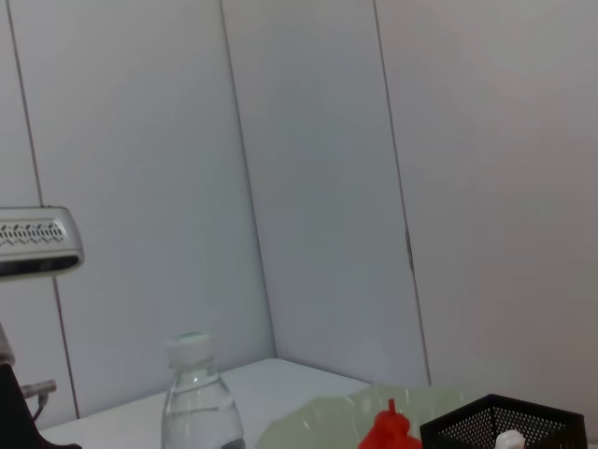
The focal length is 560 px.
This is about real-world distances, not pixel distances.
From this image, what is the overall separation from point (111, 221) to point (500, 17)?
2.051ft

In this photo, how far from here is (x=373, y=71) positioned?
2.316 ft

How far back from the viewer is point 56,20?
851 mm

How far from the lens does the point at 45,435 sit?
79.1 cm

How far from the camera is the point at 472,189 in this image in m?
0.61

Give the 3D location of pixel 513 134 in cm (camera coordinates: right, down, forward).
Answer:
(20.3, -8.9, 55.6)

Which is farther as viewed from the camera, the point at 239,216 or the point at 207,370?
the point at 239,216

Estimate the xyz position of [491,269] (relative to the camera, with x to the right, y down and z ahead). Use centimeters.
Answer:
(19.7, 4.7, 60.2)

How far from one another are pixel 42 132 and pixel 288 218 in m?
0.39

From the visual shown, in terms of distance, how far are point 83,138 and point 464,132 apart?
1.874 ft

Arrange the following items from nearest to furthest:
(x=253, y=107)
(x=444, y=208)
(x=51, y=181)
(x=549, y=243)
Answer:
1. (x=549, y=243)
2. (x=444, y=208)
3. (x=51, y=181)
4. (x=253, y=107)

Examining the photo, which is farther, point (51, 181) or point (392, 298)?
point (51, 181)

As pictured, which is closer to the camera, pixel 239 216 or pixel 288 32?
pixel 288 32

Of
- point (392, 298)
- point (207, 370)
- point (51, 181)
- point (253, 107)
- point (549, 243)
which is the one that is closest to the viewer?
point (207, 370)

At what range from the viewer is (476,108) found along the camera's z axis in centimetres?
58.7

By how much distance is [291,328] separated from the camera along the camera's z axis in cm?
97.0

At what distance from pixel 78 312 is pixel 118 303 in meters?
0.06

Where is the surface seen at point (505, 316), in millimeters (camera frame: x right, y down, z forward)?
(210, 96, 598)

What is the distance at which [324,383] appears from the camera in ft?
2.73

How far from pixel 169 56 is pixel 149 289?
0.39 m

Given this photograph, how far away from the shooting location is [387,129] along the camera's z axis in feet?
2.30

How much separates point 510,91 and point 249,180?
1.810 feet

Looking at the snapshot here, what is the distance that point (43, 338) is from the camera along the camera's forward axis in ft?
2.72
